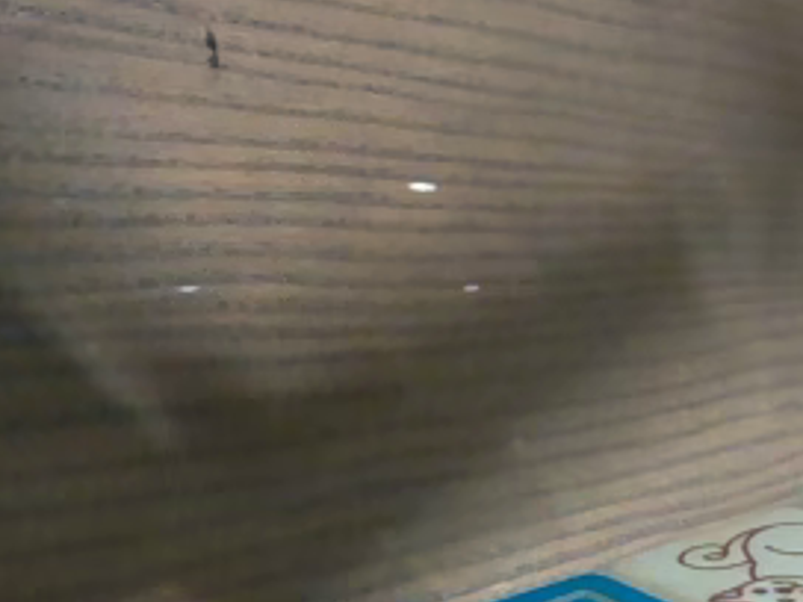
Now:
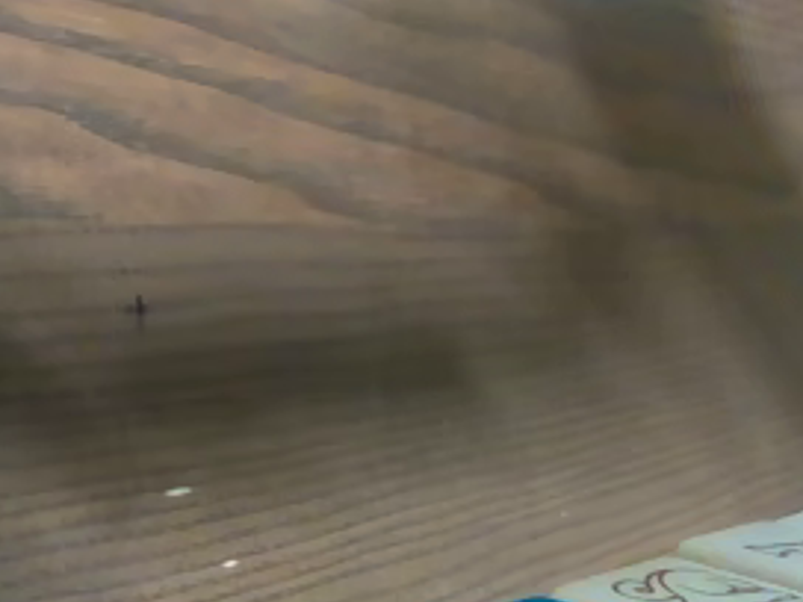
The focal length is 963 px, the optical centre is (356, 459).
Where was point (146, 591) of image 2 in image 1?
[379, 294]
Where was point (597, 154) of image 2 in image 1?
out of view
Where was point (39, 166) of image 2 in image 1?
out of view
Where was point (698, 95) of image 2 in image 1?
out of view
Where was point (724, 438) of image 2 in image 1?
out of view
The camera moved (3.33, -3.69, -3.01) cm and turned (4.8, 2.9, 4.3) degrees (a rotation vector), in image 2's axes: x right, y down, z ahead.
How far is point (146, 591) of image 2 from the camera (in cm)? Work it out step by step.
Match in image 1: (379, 294)
Lens distortion: small
Without the rotation = (379, 294) rotated by (-4.8, -2.9, -4.3) degrees = (321, 377)
Disparity in y = 377 - 591 = -214 px
Pixels from centre = 377 - 459 = -82 px
Depth = (focal length * move down - pixels from centre * move ahead) / disparity = (963 * (-3.69) - (-82) * (-3.01)) / (-214) = (-3553.47 - 246.82) / (-214) = -3800.29 / (-214) = 17.8 cm
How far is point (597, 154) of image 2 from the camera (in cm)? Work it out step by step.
Match in image 1: out of view, so can't triangulate
Depth ≈ 28.8 cm
